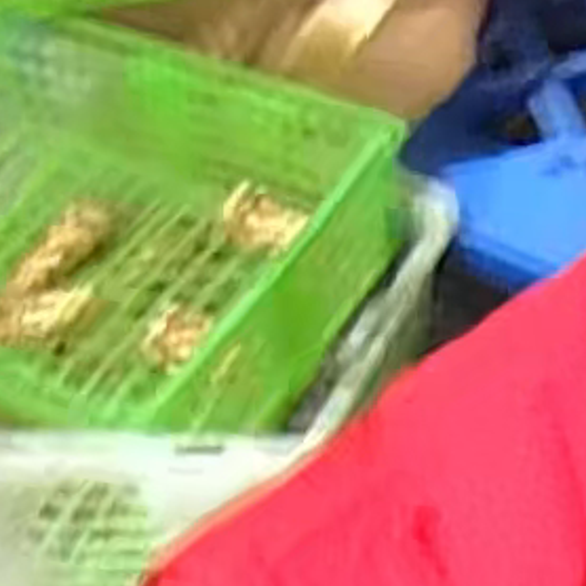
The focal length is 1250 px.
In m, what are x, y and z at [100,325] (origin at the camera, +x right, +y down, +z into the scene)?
(-0.106, 0.017, 0.711)

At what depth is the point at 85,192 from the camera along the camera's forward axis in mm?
833

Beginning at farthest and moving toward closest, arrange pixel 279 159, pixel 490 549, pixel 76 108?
pixel 76 108 → pixel 279 159 → pixel 490 549

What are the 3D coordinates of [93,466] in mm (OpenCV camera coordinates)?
(-83, 72, 546)

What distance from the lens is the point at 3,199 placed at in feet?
2.663

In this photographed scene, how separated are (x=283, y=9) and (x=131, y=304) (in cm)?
21.7

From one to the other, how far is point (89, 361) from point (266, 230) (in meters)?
0.120

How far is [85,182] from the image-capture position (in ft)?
2.730

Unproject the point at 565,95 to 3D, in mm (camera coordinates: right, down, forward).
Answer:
(194, -140, 871)

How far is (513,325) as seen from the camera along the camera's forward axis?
36.6 centimetres

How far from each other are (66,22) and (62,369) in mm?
211

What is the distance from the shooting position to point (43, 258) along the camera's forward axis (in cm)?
73.2

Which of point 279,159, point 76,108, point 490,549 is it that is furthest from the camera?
point 76,108

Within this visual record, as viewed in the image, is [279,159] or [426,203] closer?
[279,159]

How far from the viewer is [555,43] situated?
93.5 centimetres

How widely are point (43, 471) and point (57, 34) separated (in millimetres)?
322

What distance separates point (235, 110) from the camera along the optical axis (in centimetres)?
70.0

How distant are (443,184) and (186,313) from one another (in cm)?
22.0

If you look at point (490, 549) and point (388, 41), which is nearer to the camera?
point (490, 549)

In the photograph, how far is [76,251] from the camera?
0.740 metres

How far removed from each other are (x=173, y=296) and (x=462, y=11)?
0.251 m

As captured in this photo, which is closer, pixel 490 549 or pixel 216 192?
pixel 490 549

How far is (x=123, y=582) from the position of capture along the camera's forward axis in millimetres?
594
